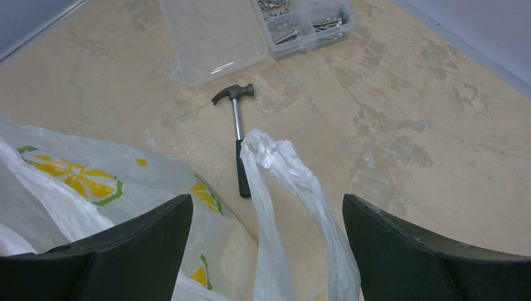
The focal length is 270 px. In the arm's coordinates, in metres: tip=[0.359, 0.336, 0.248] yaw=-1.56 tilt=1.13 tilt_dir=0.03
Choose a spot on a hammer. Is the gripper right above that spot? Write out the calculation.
Hammer: at (237, 91)
Spot straight below the gripper: (273, 227)
Error right in the image ≈ -0.053 m
Error up in the image ≈ 0.194 m
Image right, in the arm's axes = (cos(yaw), sin(yaw)) = (cos(-1.56), sin(-1.56)) = (0.011, -1.000)
Image up, in the arm's axes = (-sin(yaw), cos(yaw)) = (1.000, 0.011)
Move = error right * image right + error up * image up = -0.053 * (0.011, -1.000) + 0.194 * (1.000, 0.011) = (0.193, 0.055) m
New position = tip + move = (0.359, 0.336) + (0.193, 0.055) = (0.552, 0.391) m
Length of the move = sqrt(0.193^2 + 0.055^2) = 0.201 m
Lined up (within 0.02 m)? 0.201 >= 0.02, so no
